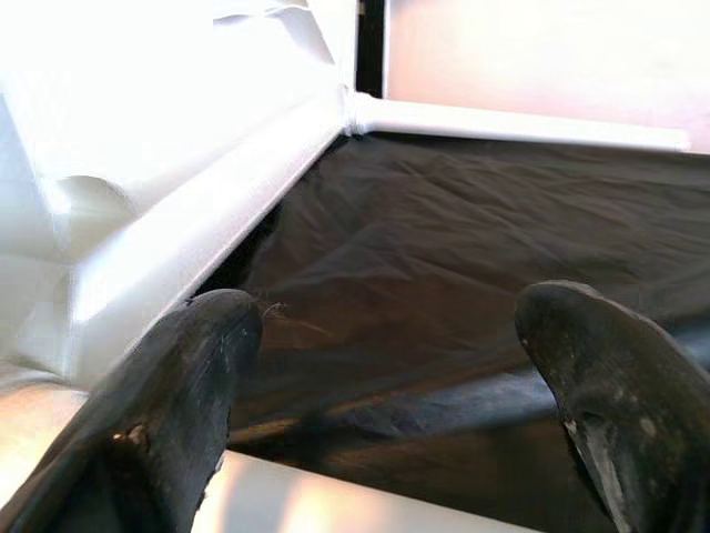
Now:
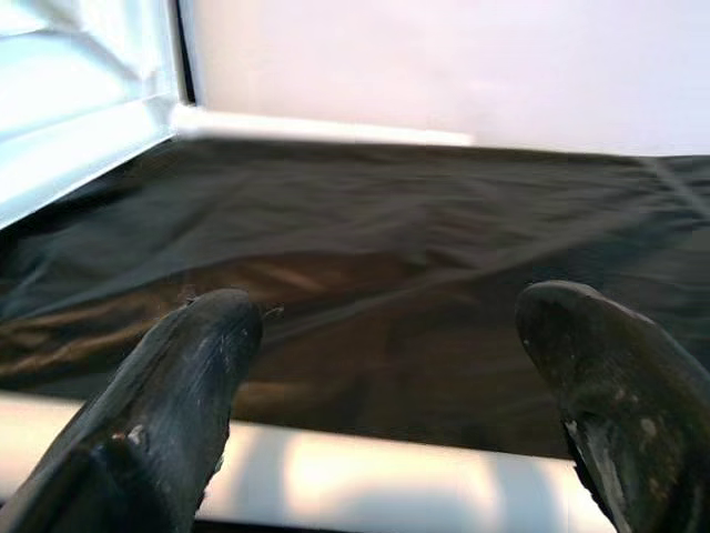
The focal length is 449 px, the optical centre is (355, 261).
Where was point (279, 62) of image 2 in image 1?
[469, 47]
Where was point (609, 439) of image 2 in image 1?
on the gripper
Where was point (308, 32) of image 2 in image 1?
[507, 15]
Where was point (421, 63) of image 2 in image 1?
[637, 51]
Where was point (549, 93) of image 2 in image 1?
out of view
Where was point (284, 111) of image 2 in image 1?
[466, 98]
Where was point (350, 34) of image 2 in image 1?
[554, 18]
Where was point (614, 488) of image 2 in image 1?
on the gripper
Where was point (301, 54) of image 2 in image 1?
[494, 39]
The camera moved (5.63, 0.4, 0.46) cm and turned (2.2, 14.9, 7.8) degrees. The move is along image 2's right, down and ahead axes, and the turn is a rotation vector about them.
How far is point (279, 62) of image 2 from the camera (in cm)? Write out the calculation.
Same point in image 1: (469, 47)
Lens distortion: small
With the camera's turn undone = (469, 47) rotated by (-2.2, -14.9, -7.8) degrees = (322, 67)
Parallax in x = 322 - 279 = 43 px
Pixels from centre = 322 - 355 = -33 px
Depth = (focal length * move right - pixels from centre * move ahead) / parallax = (449 * 5.63 - (-33) * 0.46) / 43 = (2527.87 - (-15.18)) / 43 = 2543.05 / 43 = 59.1 cm
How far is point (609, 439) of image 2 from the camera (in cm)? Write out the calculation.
Same point in image 1: it moves with the camera, so can't triangulate
Estimated depth ~ 6.8 cm
